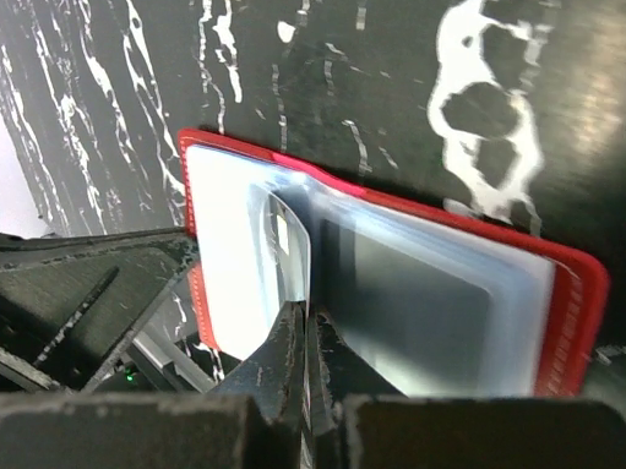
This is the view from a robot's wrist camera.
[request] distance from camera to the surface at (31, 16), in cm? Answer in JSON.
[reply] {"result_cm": 30.4}
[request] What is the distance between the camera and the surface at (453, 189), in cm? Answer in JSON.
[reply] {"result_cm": 11.0}
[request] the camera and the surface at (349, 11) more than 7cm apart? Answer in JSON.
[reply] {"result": true}
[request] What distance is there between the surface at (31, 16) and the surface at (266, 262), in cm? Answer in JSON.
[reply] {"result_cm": 25.3}
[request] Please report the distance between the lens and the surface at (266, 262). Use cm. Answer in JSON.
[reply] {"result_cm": 17.4}
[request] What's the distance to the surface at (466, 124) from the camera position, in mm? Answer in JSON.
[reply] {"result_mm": 102}
